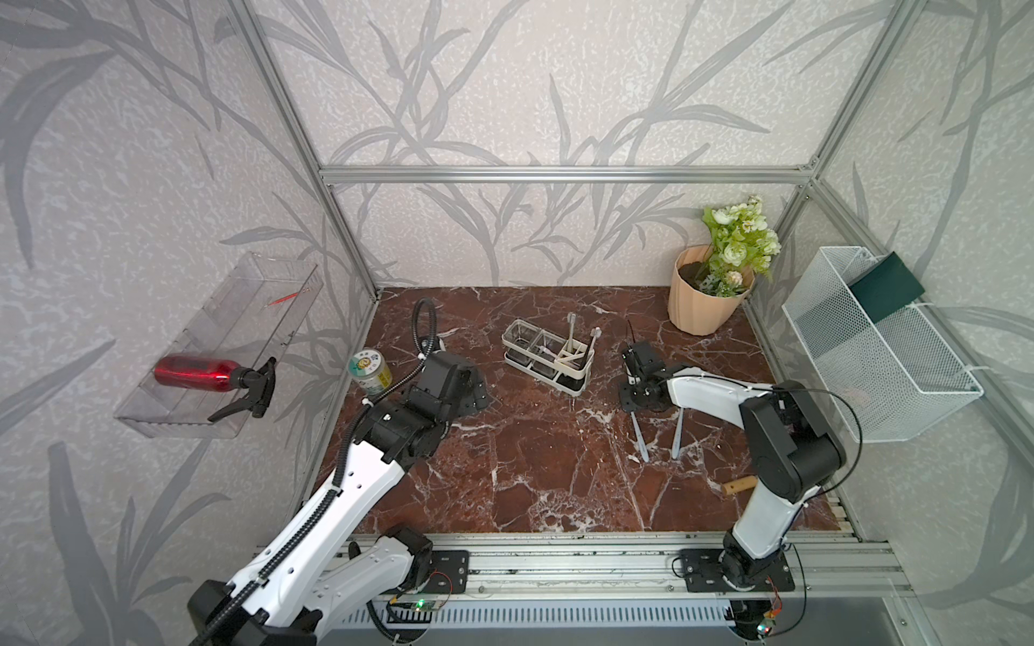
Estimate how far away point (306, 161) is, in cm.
90.7
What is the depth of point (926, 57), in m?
0.704
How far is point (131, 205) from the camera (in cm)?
54.4
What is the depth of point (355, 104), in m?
0.853
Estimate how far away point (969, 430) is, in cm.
63.5
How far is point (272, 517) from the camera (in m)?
0.828
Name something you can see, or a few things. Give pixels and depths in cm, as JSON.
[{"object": "small green tin can", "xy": [368, 369], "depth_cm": 95.1}, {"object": "red spray bottle", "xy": [187, 372], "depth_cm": 56.7}, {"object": "aluminium frame", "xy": [822, 200], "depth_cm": 94.8}, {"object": "beige ribbed flower pot", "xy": [693, 309], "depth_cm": 102.5}, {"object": "aluminium mounting rail", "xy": [635, 567], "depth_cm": 76.5}, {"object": "white wire mesh basket", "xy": [891, 383], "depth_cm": 62.8}]
